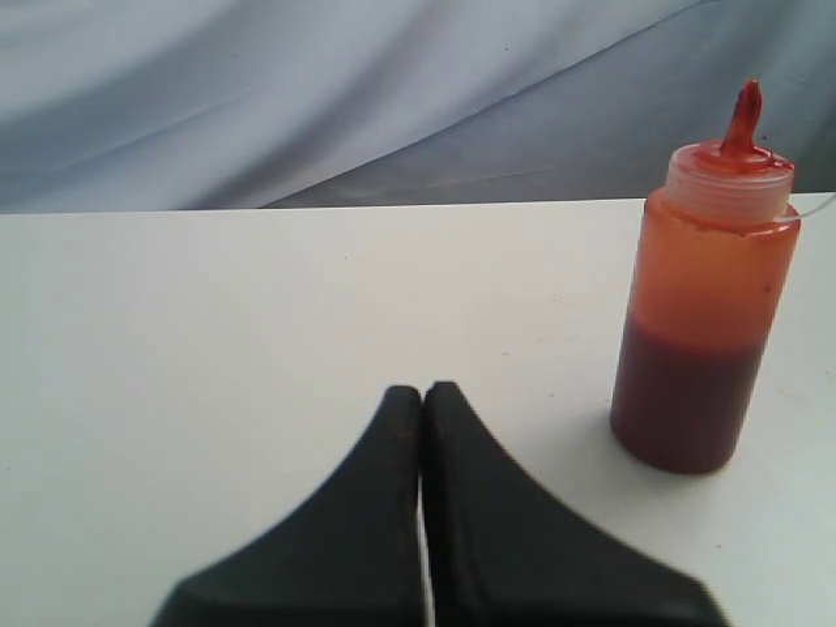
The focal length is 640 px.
How long does the bottle measure from end to end? Answer: 20.5 centimeters
How much distance separates the camera from the bottle? Answer: 31.1 centimeters
